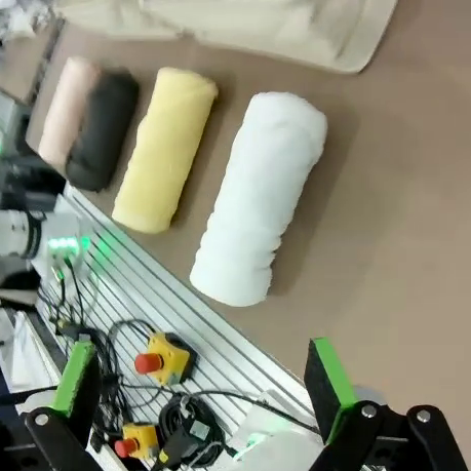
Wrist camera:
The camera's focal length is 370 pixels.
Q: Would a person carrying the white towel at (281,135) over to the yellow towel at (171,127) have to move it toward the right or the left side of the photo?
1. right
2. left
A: 2.
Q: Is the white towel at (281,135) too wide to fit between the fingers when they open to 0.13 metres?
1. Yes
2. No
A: 2.
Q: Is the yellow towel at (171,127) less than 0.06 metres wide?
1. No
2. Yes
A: 1.
